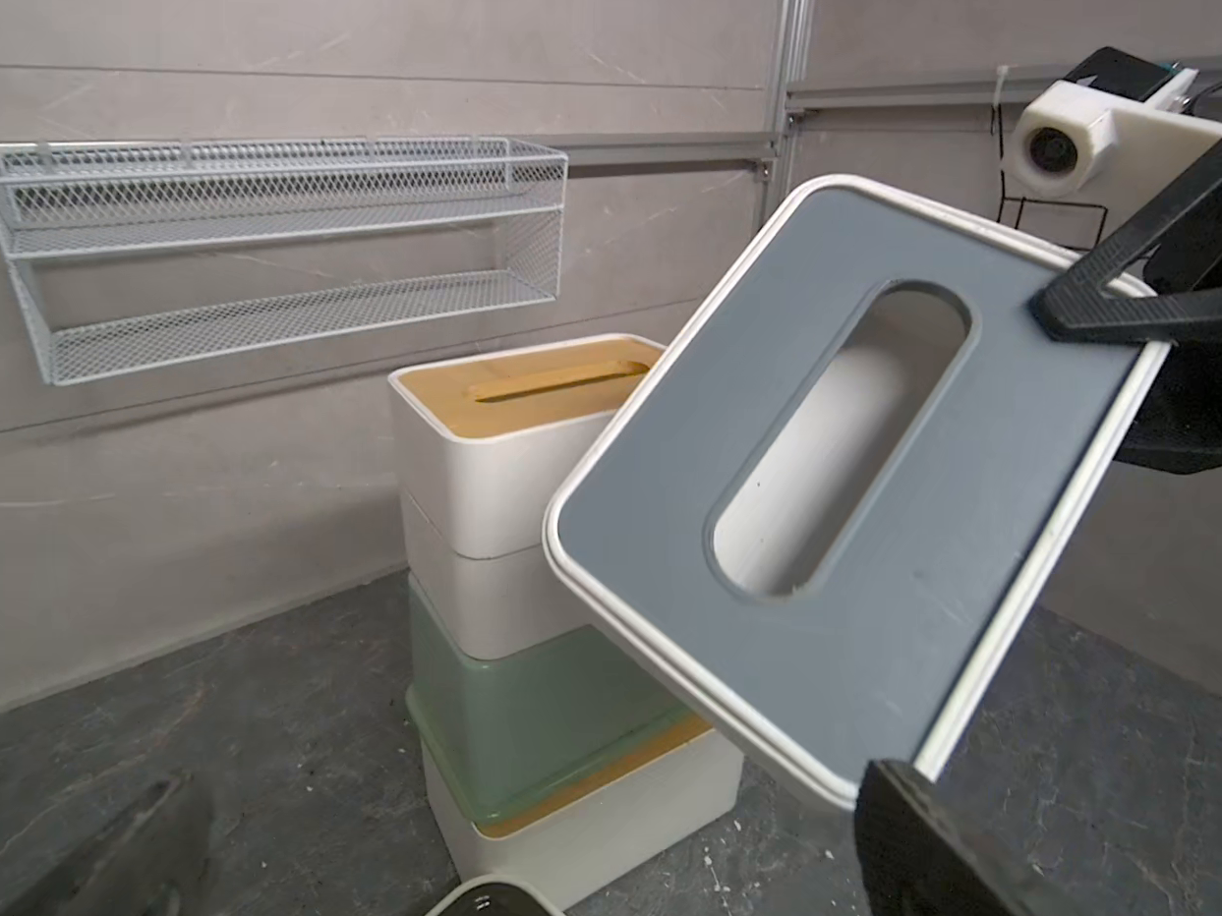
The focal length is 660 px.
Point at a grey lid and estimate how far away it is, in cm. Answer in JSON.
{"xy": [825, 650], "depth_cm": 17.1}
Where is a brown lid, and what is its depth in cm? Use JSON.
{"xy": [491, 396], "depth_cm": 34.6}
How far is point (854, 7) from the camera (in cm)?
79.6
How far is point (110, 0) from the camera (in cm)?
50.0
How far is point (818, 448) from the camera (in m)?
0.222
